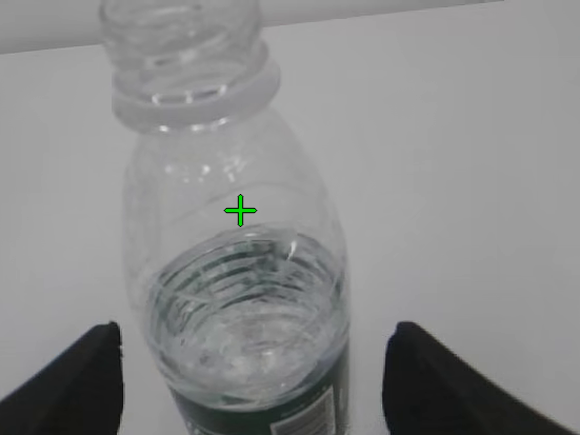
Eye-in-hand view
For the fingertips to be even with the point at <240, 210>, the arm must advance nineteen centimetres.
